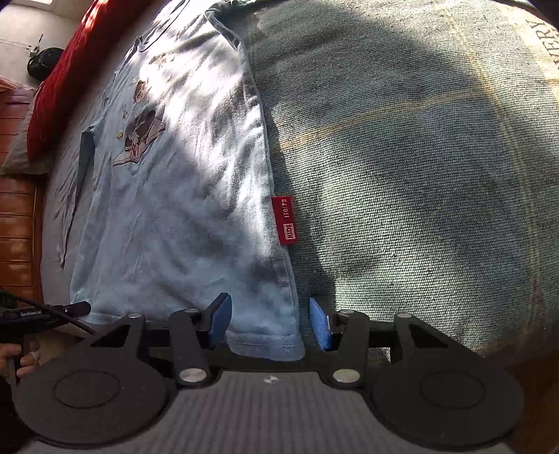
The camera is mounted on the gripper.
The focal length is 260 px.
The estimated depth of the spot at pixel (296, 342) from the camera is 16 cm.
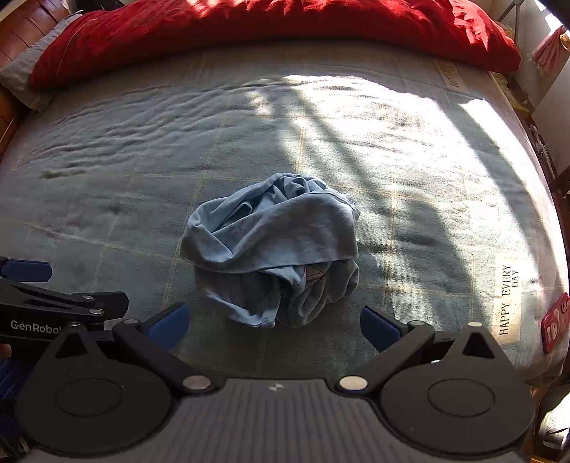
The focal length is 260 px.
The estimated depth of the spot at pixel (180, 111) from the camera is 50 cm.
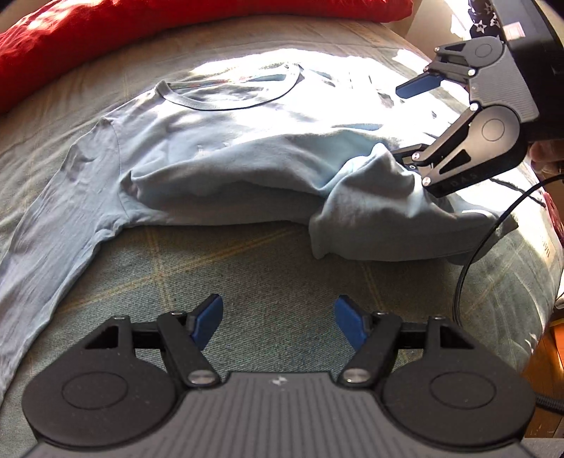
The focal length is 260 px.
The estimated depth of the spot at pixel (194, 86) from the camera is 29 cm.
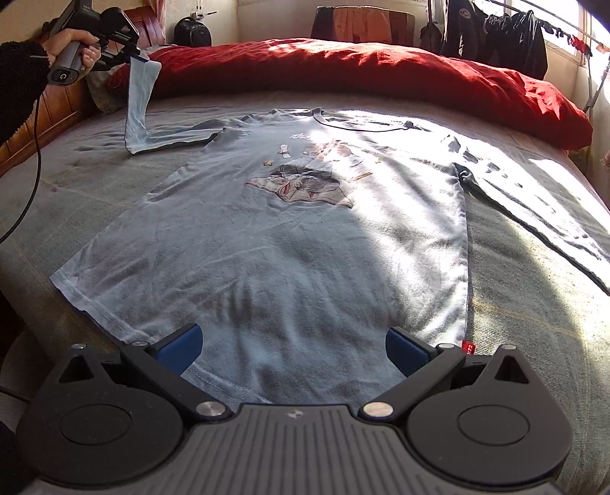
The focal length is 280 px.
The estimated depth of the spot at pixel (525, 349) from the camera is 16 cm.
